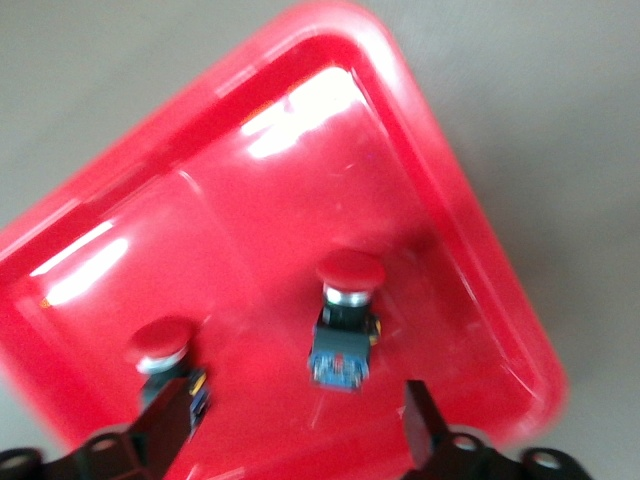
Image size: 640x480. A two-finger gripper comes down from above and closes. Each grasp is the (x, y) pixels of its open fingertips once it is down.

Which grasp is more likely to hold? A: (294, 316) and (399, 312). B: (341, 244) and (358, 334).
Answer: A

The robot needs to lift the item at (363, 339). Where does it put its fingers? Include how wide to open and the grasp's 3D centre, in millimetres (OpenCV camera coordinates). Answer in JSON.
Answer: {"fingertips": [[302, 309], [397, 319]], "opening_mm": 59, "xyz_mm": [16, 44, 242]}

